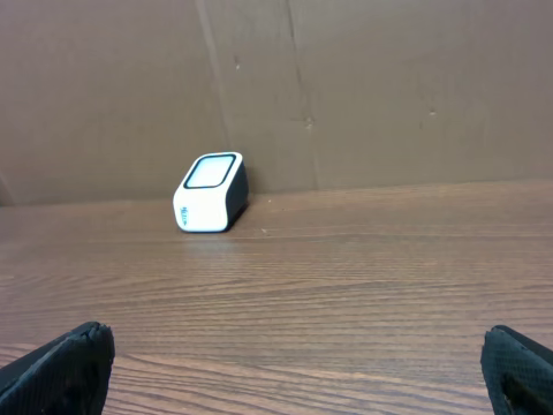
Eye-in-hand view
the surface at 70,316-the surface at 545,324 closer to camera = The surface at 545,324
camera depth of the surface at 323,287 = 41.0 cm
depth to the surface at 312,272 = 43.8 cm
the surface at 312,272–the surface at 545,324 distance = 23.3 cm
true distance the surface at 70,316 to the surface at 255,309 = 22.7 cm
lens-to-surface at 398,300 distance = 36.6 cm
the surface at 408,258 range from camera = 42.3 cm
